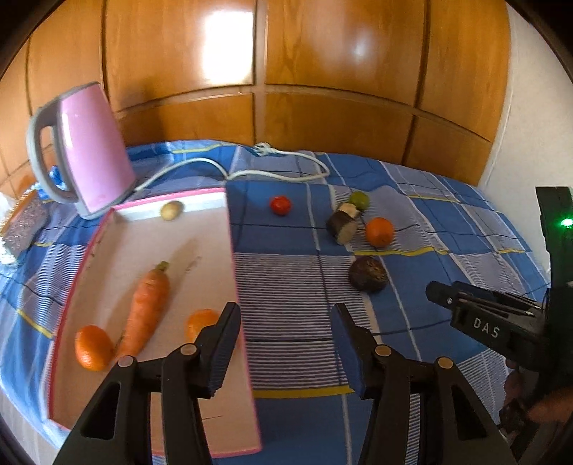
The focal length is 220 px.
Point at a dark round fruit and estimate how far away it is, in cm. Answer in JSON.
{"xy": [367, 273], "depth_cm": 20.9}
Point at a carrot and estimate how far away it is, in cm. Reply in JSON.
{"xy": [146, 315], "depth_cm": 15.4}
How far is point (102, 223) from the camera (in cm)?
22.8
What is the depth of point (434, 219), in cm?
32.8
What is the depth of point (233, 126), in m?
0.429
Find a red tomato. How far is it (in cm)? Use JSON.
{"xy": [280, 204], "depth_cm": 29.5}
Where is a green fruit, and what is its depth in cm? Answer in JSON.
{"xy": [358, 200], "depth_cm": 30.8}
